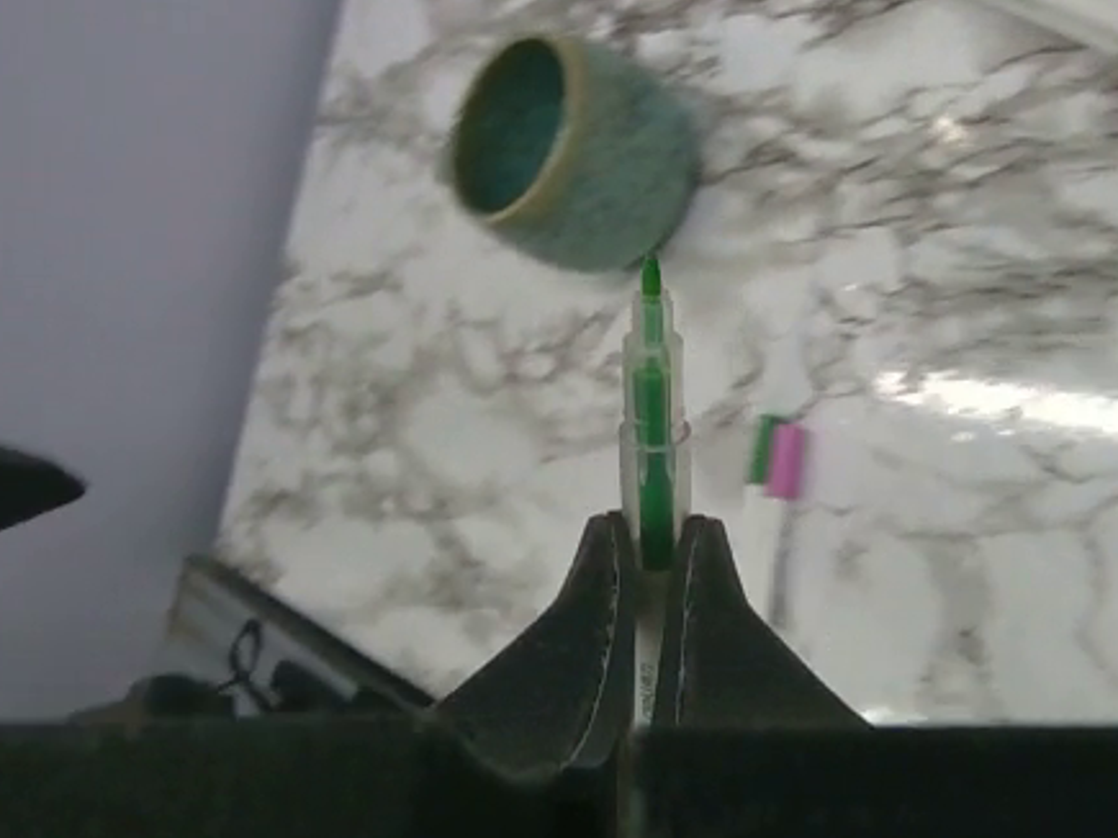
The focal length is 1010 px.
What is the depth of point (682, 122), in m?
0.47
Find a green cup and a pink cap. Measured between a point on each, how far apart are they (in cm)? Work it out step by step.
Green cup: pixel (574, 147), depth ≈ 42.7 cm
Pink cap: pixel (785, 481), depth ≈ 41.3 cm
Offset across the image ≈ 16.6 cm
Depth offset = 42.7 − 41.3 = 1.4 cm
Distance = √(offset across the image² + depth offset²) = √(16.6² + 1.4²) = 16.7 cm
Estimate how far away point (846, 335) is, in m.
0.42
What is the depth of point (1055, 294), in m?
0.36
